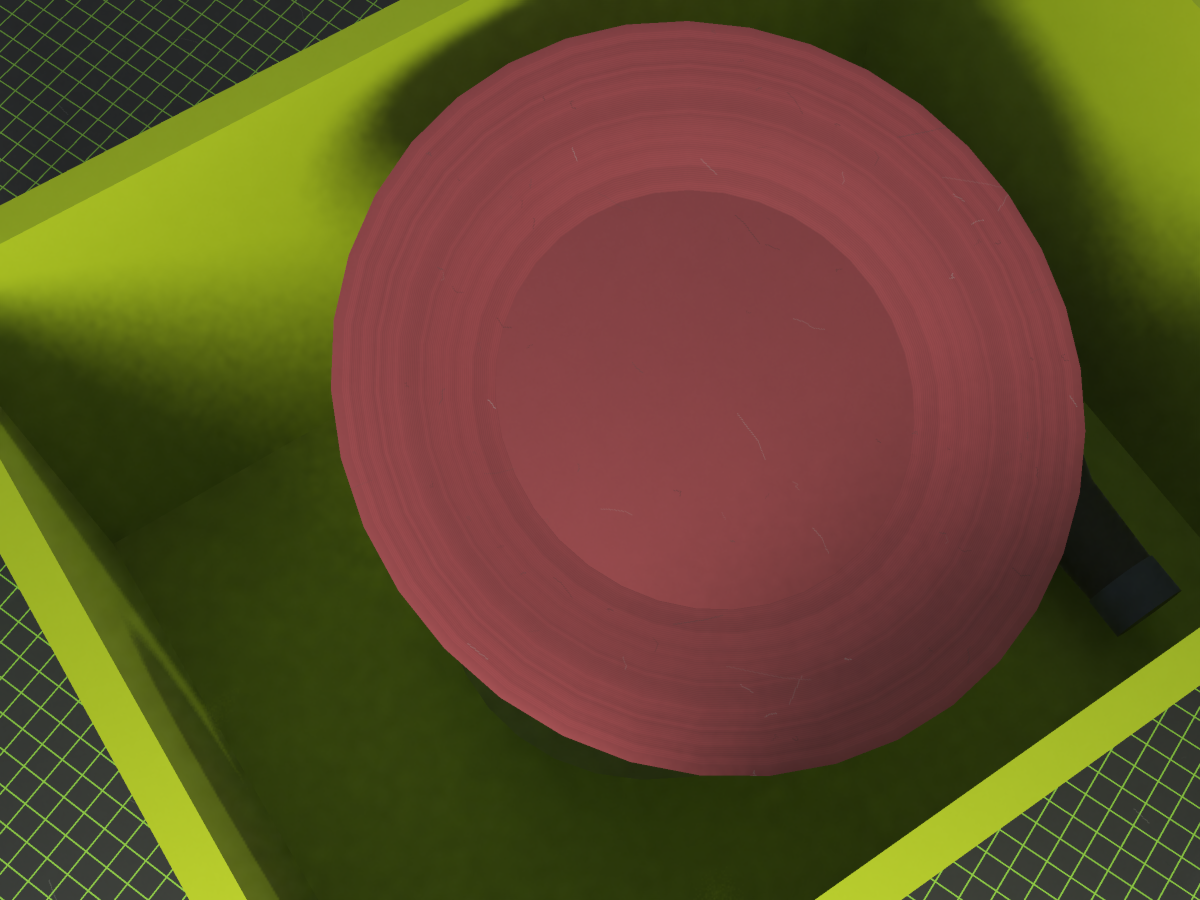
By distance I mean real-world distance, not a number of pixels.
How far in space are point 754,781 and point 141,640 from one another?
0.241 m

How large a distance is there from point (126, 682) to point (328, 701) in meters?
0.220

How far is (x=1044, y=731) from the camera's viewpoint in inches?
24.64

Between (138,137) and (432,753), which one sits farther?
(432,753)

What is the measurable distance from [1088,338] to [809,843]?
0.235 meters

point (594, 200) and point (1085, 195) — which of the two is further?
point (1085, 195)

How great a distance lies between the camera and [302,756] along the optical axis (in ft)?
2.028

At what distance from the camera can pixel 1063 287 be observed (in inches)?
25.49

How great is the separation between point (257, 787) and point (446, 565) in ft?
0.690

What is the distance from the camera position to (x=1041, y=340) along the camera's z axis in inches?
19.85

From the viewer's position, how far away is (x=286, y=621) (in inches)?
25.15

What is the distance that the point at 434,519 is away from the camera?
1.487 feet

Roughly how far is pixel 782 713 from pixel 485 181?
0.182 meters

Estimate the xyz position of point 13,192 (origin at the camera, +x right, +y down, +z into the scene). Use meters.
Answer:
(-0.265, -0.116, 0.717)

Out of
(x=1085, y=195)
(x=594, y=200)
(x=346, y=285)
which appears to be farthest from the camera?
(x=1085, y=195)

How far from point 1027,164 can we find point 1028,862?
27.1cm

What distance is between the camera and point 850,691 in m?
0.467

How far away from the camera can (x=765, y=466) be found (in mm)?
490

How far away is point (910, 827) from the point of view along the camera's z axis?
0.611 metres

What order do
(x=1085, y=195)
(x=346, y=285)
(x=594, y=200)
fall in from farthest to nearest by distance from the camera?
(x=1085, y=195) → (x=594, y=200) → (x=346, y=285)

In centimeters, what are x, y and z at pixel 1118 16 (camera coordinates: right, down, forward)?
(17.3, -14.5, 53.0)

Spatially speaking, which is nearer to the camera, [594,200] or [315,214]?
[594,200]

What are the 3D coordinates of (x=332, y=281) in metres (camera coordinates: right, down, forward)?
(-0.098, -0.062, 0.582)
